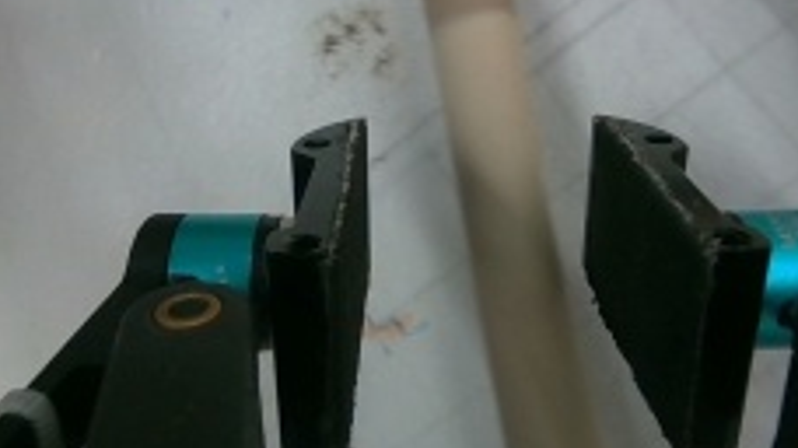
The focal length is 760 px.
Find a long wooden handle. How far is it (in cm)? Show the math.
Pixel: (498, 110)
Edges: (456, 163), (539, 147)
Apparent size = √((539 - 456)² + (163 - 147)²) = 85 px
Physical size ≈ 1.2 cm
Distance from the camera = focal length · physical size / apparent size = 760 · 1.2 / 85 = 10.7 cm
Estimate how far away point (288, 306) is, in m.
0.07
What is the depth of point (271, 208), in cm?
15.1
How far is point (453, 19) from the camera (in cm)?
11.8
